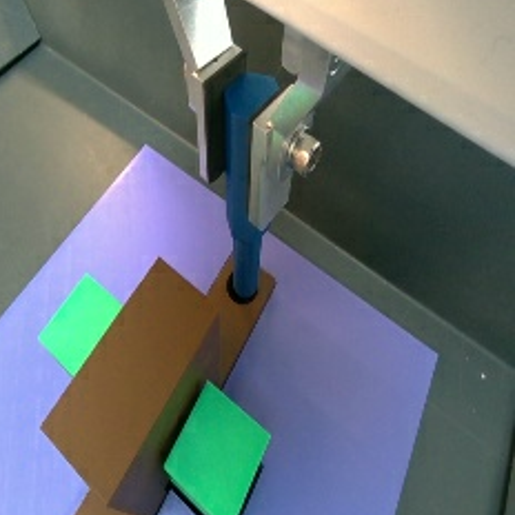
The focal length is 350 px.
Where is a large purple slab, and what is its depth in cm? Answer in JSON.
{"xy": [340, 389], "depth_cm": 19.6}
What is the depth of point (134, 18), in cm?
31.2
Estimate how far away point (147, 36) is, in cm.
31.2
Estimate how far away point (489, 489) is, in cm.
22.6
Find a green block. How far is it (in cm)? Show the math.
Pixel: (216, 460)
Opposite edges: (179, 439), (254, 478)
Apparent span = √((254 - 179)² + (478 - 439)²) = 85 px
Actual span ≈ 3.0 cm
Depth = focal length × actual span / apparent span = 350 × 3.0 / 85 = 12.4 cm
